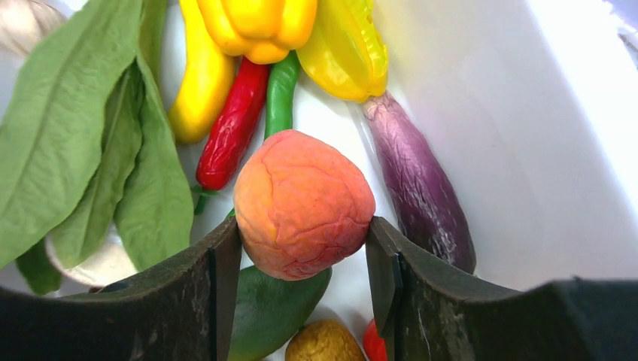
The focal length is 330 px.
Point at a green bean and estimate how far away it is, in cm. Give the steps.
Location: (280, 94)
Edge pixels: (266, 93), (293, 97)
Apparent size = √((293 − 266)² + (97 − 93)²) = 27 px
Actual size ≈ 2.0 cm
Depth = focal length × actual size ÷ apparent size = 330 × 2.0 ÷ 27 = 24.4 cm
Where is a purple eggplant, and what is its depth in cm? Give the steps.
Location: (417, 180)
Edge pixels: (391, 198), (446, 175)
Apparent size = √((446 − 391)² + (198 − 175)²) = 60 px
Actual size ≈ 4.0 cm
Depth = focal length × actual size ÷ apparent size = 330 × 4.0 ÷ 60 = 22.0 cm
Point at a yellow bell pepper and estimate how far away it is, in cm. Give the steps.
Location: (256, 26)
Edge pixels: (208, 32), (311, 32)
Apparent size = 311 − 208 = 103 px
Actual size ≈ 6.2 cm
Depth = focal length × actual size ÷ apparent size = 330 × 6.2 ÷ 103 = 19.9 cm
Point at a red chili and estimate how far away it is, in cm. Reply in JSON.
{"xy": [233, 128], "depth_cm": 22.8}
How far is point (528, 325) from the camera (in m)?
0.04
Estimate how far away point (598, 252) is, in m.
0.13
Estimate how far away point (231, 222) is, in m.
0.13
